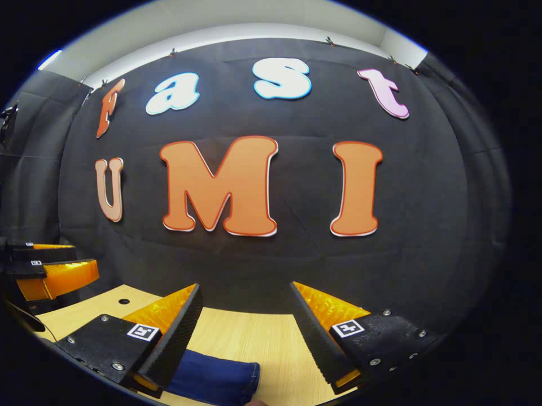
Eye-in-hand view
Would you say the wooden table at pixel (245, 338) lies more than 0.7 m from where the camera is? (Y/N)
N
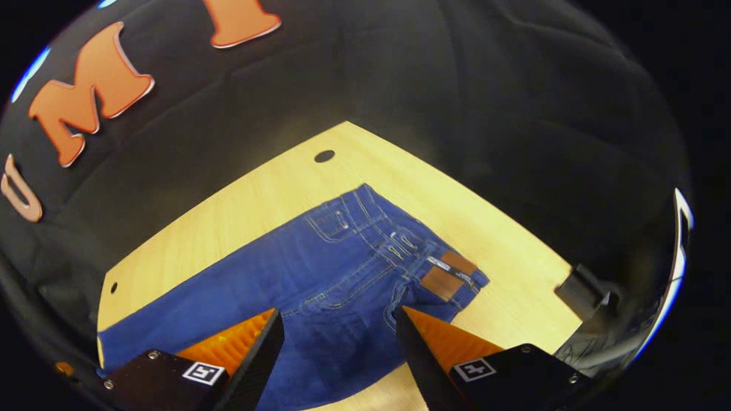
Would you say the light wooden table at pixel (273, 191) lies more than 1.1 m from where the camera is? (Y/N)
N
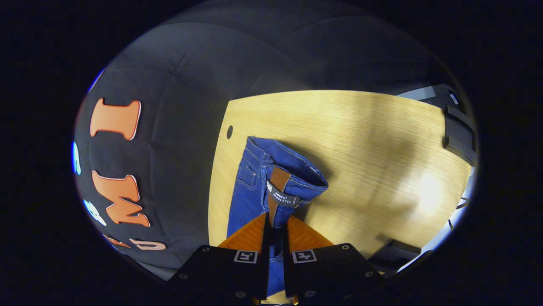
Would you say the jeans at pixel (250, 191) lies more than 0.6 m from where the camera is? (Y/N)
N
